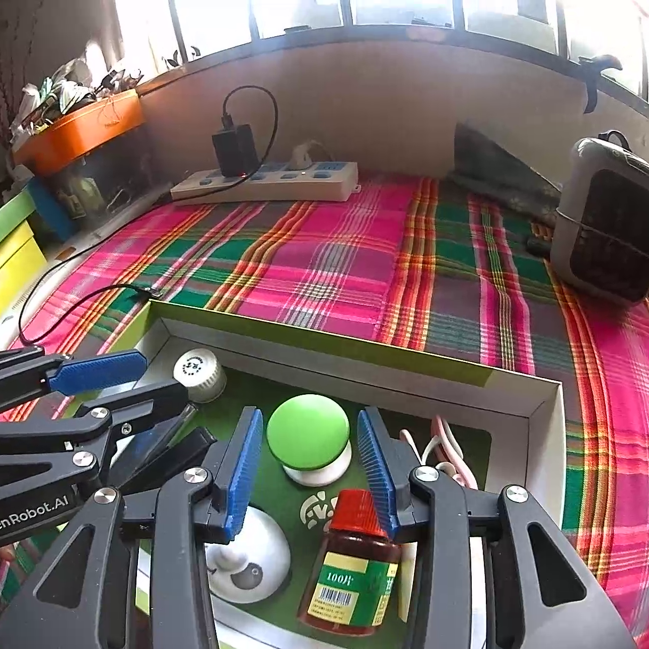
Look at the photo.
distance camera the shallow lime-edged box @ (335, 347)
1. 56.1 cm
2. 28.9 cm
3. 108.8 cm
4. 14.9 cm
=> 4
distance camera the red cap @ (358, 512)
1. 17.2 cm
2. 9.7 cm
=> 2
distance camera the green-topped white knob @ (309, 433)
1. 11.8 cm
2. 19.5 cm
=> 1
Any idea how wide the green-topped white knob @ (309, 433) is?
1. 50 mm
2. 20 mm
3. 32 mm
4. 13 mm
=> 3
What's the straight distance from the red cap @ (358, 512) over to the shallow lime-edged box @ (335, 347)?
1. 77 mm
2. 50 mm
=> 1
